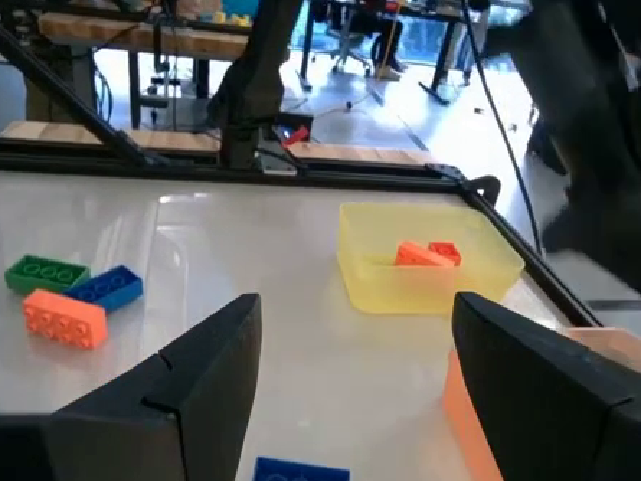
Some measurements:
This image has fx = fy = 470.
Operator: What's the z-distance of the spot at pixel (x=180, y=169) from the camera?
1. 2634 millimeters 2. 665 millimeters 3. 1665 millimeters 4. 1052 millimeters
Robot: 2
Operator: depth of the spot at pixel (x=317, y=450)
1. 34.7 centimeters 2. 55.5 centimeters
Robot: 1
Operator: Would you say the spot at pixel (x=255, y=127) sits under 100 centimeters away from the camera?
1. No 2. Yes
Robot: 2
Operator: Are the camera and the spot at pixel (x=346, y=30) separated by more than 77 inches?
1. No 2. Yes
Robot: 2
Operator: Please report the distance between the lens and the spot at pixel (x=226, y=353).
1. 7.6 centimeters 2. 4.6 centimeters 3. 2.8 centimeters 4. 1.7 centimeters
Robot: 1
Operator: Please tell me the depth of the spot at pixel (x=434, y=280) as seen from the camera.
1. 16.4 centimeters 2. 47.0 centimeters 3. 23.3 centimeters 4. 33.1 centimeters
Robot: 2
